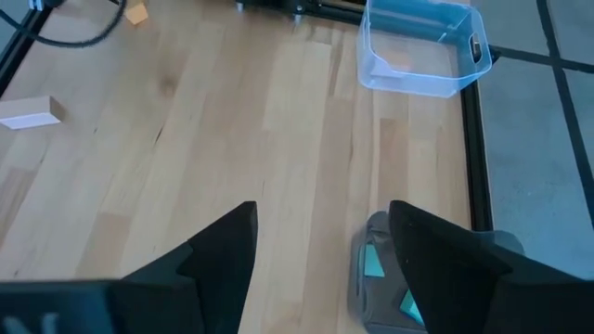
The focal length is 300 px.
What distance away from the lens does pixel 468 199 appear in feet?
1.523

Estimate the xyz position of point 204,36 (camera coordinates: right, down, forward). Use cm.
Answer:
(-15.5, -22.3, 51.1)

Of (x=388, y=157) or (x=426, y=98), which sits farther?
(x=426, y=98)

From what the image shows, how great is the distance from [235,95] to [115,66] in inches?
7.71

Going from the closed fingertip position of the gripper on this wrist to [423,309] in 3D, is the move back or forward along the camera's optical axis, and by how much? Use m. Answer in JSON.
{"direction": "back", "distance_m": 0.025}

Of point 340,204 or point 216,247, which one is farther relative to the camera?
point 340,204

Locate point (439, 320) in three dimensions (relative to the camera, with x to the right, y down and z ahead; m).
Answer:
(0.038, 0.040, 0.077)

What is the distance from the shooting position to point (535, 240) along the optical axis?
52.37 inches

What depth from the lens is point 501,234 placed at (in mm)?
374

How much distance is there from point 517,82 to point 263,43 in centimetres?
170.4

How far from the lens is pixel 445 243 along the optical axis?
0.073m

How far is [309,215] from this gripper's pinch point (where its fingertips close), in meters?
0.322

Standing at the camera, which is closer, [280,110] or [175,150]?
[175,150]

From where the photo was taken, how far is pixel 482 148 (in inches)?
19.08

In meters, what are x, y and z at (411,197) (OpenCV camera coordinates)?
(0.178, 0.046, 0.455)

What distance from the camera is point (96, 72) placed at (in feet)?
1.526

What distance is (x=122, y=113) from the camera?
1.467 ft

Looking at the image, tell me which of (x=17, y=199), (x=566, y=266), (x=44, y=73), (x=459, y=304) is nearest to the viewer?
(x=459, y=304)

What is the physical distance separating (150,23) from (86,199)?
31.0cm

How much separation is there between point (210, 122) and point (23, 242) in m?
0.281

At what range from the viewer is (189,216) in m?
0.406

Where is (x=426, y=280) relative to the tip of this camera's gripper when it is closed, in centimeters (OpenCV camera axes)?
(2.6, 1.3, -2.7)

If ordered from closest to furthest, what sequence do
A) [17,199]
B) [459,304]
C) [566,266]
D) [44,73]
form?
[459,304], [17,199], [44,73], [566,266]

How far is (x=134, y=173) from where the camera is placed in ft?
1.371

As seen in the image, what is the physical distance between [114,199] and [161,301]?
1.393 feet

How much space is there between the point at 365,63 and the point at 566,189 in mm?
1554

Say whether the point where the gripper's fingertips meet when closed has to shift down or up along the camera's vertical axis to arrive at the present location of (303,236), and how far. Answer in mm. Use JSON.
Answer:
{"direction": "down", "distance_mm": 78}
